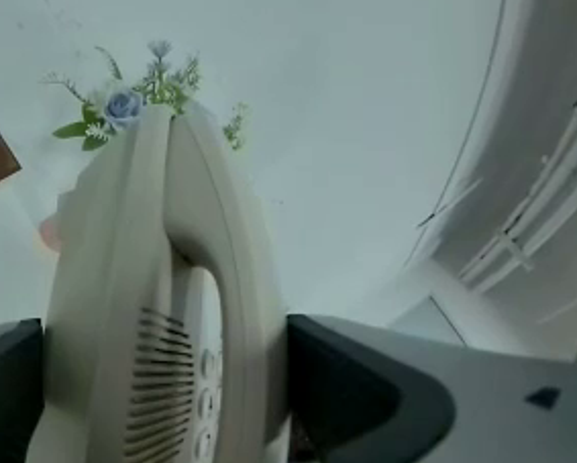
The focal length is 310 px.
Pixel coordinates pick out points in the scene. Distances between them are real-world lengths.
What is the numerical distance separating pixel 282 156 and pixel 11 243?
2.026 feet

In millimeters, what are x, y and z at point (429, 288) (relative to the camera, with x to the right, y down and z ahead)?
(1340, 553, 3105)

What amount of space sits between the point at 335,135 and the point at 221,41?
446mm

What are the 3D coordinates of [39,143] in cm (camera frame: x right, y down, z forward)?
(-39.4, -13.3, 37.1)

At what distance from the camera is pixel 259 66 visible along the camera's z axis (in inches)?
20.54

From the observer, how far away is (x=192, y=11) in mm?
371

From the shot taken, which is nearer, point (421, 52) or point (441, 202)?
point (421, 52)

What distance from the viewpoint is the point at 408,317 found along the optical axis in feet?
9.97

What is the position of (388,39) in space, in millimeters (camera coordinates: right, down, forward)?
(263, -426, 670)

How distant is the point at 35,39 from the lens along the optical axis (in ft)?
0.85

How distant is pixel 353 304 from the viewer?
9.280 ft

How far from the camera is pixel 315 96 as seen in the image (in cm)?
66.9

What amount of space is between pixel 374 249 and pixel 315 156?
1116 millimetres

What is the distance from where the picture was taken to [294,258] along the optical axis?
50.89 inches

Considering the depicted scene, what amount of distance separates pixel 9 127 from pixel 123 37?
0.775 ft

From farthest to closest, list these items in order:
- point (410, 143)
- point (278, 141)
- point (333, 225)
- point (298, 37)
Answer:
point (333, 225)
point (410, 143)
point (278, 141)
point (298, 37)

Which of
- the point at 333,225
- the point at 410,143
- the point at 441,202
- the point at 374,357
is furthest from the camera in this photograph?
the point at 441,202

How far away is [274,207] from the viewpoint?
2.996 feet

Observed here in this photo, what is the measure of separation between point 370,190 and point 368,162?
193mm

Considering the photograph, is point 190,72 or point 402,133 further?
point 402,133

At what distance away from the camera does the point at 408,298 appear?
3090 mm

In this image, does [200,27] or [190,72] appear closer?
[190,72]

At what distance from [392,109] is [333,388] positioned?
932mm
